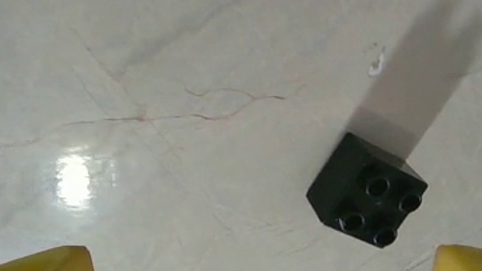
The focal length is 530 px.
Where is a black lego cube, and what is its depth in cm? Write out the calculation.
Pixel: (365, 191)
Edges: (324, 166), (403, 219)
Size in pixels = √((403 − 324)² + (219 − 166)²) = 95 px
True size ≈ 3.5 cm
Distance = focal length × true size ÷ size in pixels = 530 × 3.5 ÷ 95 = 19.5 cm
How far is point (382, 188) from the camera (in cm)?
19.0
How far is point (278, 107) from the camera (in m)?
0.19
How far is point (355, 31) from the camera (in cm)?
19.0
